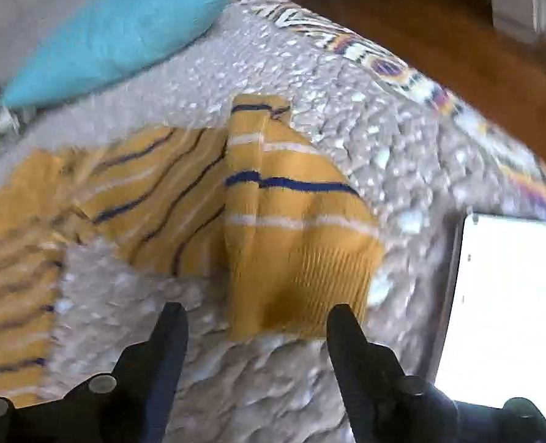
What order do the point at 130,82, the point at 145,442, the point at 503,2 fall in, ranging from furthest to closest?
the point at 503,2 → the point at 130,82 → the point at 145,442

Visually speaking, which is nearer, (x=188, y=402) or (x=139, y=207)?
(x=188, y=402)

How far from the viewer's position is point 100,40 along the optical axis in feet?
1.532

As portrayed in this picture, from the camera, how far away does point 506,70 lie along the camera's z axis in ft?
3.771

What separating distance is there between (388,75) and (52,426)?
12.89 inches

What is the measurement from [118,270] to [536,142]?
1142mm

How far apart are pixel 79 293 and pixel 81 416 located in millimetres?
175

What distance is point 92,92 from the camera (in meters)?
0.520

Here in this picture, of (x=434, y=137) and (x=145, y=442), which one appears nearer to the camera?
(x=145, y=442)

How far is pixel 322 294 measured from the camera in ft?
0.504

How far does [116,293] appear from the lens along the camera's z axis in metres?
0.207

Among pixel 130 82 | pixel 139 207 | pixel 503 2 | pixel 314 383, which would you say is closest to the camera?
pixel 314 383

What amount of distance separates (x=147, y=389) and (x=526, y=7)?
5.550 ft

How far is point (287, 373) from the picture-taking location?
0.145m

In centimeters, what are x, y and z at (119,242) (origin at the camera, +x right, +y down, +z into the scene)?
(-10.1, 1.4, 23.5)

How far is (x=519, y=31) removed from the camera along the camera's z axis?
118.6 cm

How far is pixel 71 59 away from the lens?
47.5cm

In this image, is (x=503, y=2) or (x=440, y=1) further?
(x=440, y=1)

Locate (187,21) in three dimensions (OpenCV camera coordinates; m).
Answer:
(-0.116, -0.278, 0.459)

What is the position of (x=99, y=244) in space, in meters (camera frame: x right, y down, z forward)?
(-0.120, 0.017, 0.242)

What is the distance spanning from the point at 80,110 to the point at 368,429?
555 millimetres

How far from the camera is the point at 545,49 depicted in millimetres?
1093

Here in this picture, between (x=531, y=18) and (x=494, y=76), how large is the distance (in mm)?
356
